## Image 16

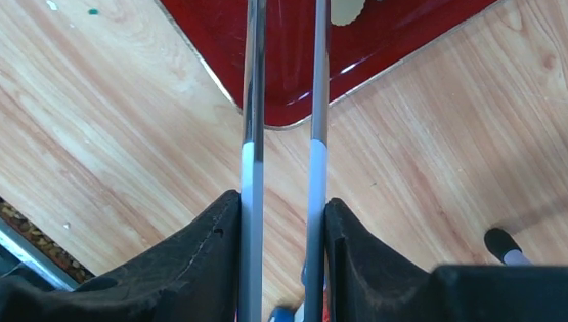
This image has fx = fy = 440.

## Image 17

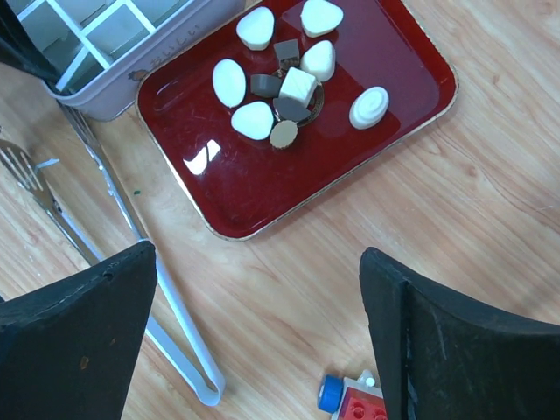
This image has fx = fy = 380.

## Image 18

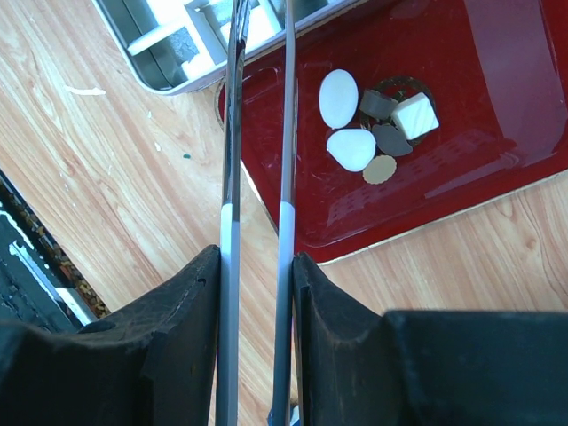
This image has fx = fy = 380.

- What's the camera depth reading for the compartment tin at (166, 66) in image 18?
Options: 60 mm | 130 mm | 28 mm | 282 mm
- 282 mm
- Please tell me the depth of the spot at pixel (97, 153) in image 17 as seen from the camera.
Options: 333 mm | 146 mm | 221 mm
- 333 mm
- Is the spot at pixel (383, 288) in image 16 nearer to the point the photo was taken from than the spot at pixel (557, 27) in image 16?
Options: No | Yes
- Yes
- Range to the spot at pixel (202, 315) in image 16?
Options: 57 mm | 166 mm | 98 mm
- 98 mm
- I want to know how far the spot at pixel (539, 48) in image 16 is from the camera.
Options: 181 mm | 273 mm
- 273 mm
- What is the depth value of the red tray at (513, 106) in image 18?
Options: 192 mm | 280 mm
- 280 mm
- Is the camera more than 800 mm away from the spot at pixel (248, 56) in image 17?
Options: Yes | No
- No
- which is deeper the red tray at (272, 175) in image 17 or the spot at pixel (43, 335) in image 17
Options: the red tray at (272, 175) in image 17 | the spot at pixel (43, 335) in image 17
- the red tray at (272, 175) in image 17
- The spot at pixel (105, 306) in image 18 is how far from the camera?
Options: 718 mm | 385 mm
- 385 mm
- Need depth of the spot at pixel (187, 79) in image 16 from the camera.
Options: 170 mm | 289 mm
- 289 mm
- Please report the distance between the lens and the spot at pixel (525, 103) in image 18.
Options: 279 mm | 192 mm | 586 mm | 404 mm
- 279 mm
